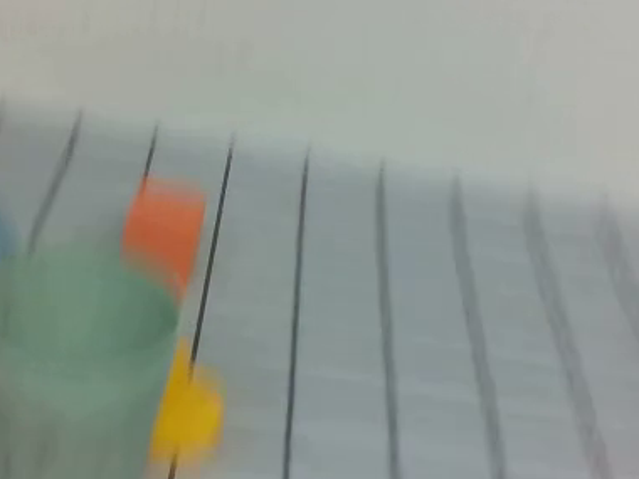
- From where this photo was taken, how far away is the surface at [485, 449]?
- About 482 mm.
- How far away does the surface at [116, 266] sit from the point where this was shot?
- Its depth is about 409 mm.
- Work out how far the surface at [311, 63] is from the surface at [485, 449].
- Estimated: 239 mm.
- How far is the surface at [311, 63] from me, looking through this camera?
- Estimated at 585 mm.
